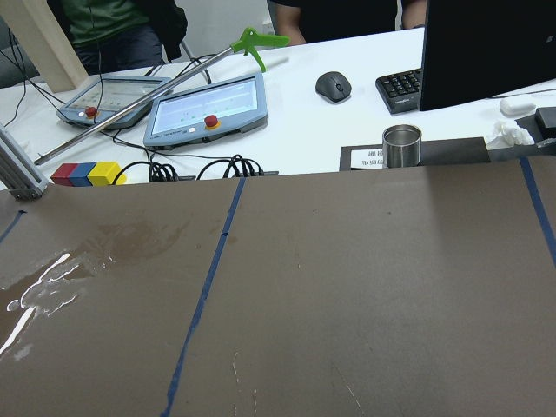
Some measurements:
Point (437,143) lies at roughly 0.6 metres from the camera.
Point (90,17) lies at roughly 1.5 metres from the camera.
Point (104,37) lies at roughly 1.5 metres from the camera.
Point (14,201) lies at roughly 0.7 metres from the camera.
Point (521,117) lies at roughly 0.7 metres from the camera.
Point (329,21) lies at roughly 1.3 metres from the camera.
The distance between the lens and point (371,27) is 1.3 metres.
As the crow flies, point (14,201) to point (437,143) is 0.7 metres.
